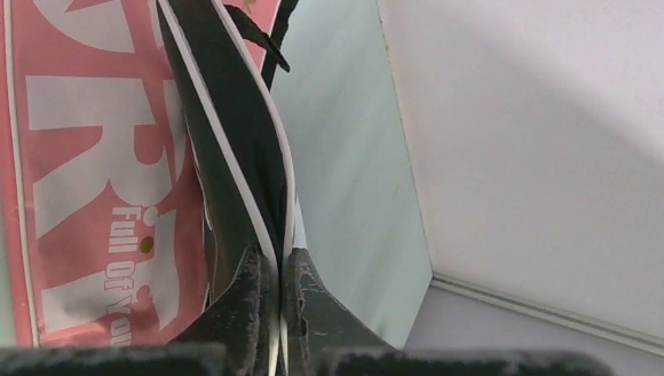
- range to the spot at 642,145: 62.0 centimeters
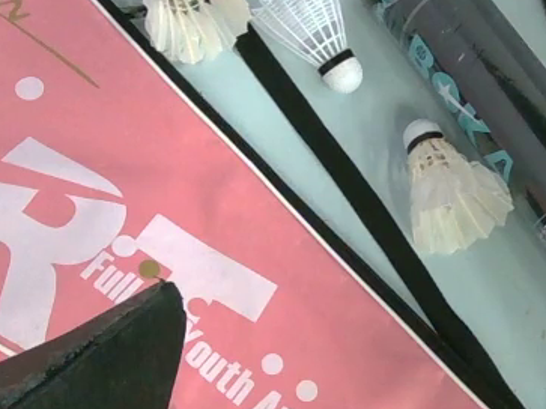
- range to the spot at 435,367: 36.5 centimeters
